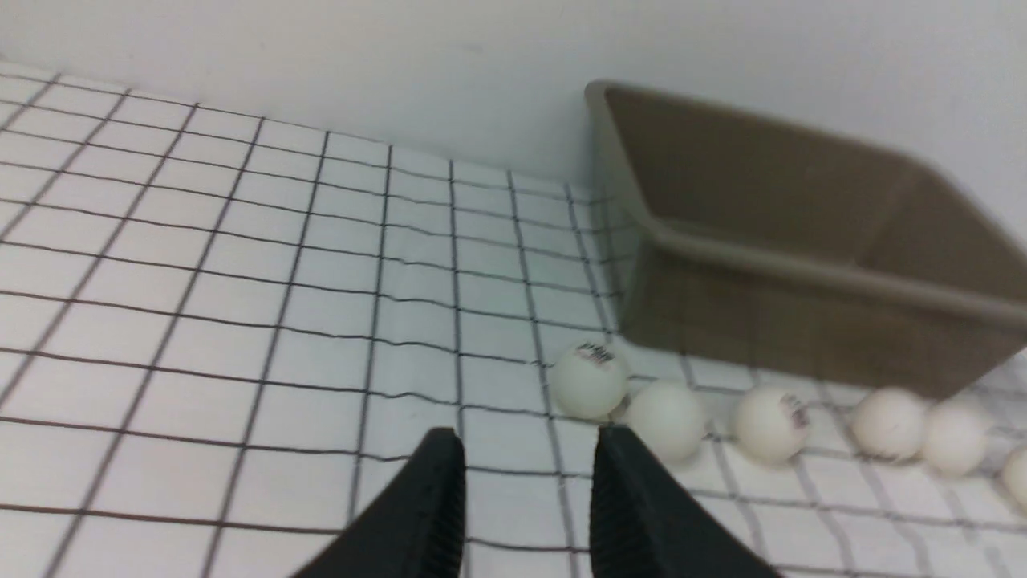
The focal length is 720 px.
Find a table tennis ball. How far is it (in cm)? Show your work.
Location: (772, 420)
Edges: (771, 387), (771, 464)
Apparent span = 464 - 387 = 77 px
True span ≈ 4.0 cm
Distance = focal length · true span / apparent span = 720 · 4.0 / 77 = 37.4 cm
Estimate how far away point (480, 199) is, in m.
0.54
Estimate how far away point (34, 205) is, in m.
0.39
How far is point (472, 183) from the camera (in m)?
0.55
